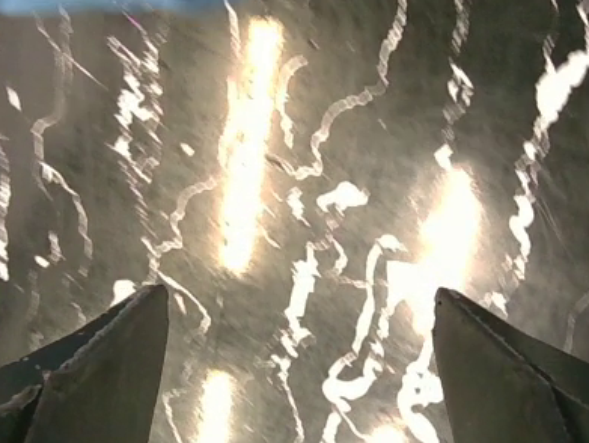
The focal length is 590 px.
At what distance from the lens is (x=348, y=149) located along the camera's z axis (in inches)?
10.55

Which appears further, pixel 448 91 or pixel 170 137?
pixel 170 137

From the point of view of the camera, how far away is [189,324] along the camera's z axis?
0.332 m

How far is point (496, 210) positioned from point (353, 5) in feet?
0.351

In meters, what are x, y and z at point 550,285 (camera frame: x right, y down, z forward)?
(0.115, 0.029, 0.261)

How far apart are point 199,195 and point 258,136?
4.6 cm

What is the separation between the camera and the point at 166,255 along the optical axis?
1.050ft

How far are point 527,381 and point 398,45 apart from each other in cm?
18.6

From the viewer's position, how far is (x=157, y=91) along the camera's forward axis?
0.941ft

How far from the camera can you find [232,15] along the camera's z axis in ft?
0.862

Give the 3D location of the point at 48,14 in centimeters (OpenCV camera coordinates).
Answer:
(-12.1, -10.2, 29.0)

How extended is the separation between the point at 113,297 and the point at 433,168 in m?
0.197

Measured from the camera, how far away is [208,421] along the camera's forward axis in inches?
13.95

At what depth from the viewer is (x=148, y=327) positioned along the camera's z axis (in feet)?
0.438

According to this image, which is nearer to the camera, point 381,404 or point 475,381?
point 475,381

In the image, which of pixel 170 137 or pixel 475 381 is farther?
pixel 170 137

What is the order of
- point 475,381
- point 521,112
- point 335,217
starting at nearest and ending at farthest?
point 475,381, point 521,112, point 335,217

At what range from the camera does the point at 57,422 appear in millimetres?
85

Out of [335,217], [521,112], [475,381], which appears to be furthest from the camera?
[335,217]

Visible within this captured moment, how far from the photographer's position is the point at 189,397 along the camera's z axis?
0.352 m

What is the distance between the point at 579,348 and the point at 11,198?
31.0cm

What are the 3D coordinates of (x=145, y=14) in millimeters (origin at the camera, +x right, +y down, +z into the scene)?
(-69, -96, 275)
